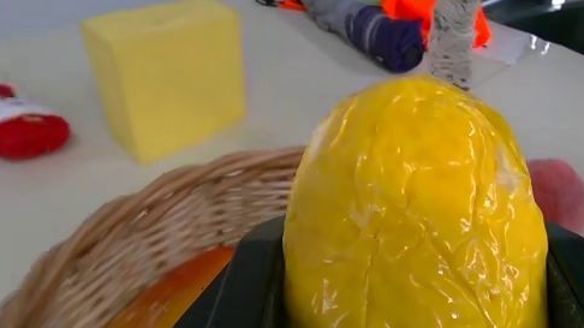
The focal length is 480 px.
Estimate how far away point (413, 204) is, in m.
0.068
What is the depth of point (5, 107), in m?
0.360
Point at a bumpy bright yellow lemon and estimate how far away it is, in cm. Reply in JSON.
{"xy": [417, 236], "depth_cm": 6.6}
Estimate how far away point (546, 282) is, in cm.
7.3
